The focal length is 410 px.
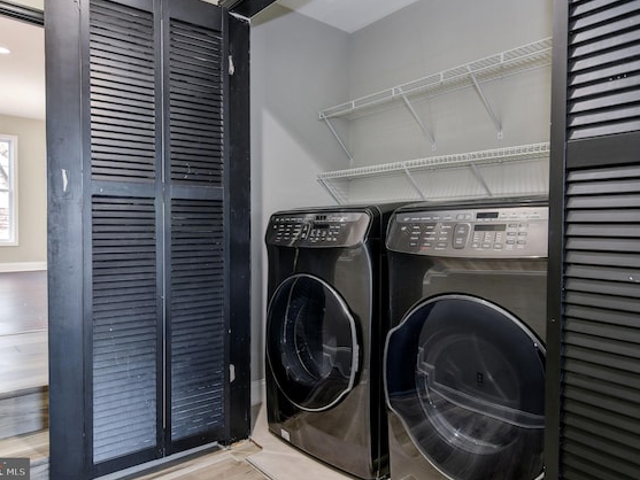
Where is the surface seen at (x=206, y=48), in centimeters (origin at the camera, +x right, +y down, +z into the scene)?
(-52, -87, 186)

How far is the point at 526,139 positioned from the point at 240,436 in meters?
1.98

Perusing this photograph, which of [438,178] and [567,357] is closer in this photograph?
[567,357]

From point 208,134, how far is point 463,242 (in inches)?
48.3

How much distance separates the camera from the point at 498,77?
2.05 m

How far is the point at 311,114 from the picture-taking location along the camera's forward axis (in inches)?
106

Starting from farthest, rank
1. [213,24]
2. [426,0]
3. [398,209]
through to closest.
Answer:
1. [426,0]
2. [213,24]
3. [398,209]

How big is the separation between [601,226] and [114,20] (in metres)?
1.80

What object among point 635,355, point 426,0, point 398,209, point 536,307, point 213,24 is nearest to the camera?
point 635,355

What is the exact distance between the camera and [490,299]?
1232mm

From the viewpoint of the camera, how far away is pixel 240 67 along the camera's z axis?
1.96m

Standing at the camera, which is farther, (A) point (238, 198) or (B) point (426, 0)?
(B) point (426, 0)

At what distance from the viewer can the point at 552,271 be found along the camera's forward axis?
0.87m

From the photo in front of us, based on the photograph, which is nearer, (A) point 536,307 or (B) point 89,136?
(A) point 536,307

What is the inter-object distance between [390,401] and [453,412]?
0.75 feet

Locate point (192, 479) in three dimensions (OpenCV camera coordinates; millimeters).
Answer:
(-529, 993, 1703)

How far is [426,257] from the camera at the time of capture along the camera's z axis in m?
1.39

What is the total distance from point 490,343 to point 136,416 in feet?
4.64

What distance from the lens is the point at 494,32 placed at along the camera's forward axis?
206 cm

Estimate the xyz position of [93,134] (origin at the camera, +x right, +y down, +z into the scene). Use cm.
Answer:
(-88, -41, 160)

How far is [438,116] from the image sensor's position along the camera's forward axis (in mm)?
2327

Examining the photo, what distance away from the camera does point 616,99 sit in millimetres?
776

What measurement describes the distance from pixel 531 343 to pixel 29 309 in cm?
418
